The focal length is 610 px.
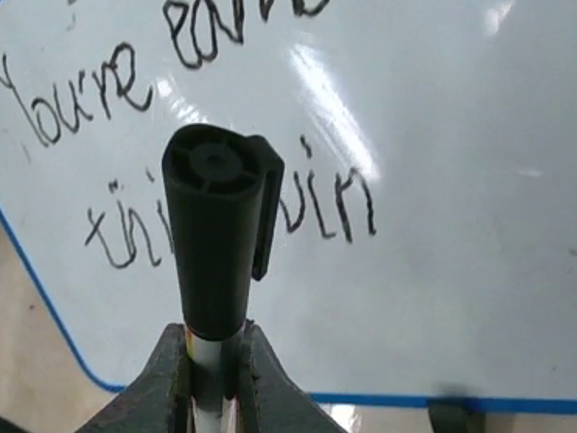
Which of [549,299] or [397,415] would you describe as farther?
[397,415]

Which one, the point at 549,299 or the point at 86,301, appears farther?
the point at 86,301

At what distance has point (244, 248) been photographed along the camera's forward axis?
0.264 ft

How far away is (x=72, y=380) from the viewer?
16.03 inches

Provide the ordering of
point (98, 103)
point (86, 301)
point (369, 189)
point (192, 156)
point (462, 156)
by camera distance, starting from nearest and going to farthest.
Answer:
point (192, 156)
point (462, 156)
point (369, 189)
point (98, 103)
point (86, 301)

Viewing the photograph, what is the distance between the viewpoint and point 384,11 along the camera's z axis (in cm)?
17.9

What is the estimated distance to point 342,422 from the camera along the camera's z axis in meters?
0.28

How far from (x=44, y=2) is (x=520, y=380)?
231 mm

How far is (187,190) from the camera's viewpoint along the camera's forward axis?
0.225 feet

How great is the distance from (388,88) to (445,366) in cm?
10.2

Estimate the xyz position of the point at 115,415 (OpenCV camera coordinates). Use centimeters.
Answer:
(-2.6, 3.0, 8.9)

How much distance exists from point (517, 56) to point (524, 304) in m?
0.08

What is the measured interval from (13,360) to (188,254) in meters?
0.44

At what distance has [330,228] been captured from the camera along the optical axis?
8.70 inches

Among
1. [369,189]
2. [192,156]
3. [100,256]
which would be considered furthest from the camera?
[100,256]

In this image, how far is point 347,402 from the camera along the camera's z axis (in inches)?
10.04

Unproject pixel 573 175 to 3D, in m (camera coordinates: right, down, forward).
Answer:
(0.077, -0.011, 0.173)

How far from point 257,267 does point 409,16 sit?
0.11m

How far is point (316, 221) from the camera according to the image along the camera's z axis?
223 millimetres

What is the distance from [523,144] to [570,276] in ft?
0.14

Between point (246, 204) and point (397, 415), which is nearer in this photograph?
point (246, 204)

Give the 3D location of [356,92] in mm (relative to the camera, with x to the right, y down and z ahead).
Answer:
(21, -38, 194)

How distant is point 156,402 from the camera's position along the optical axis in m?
0.10
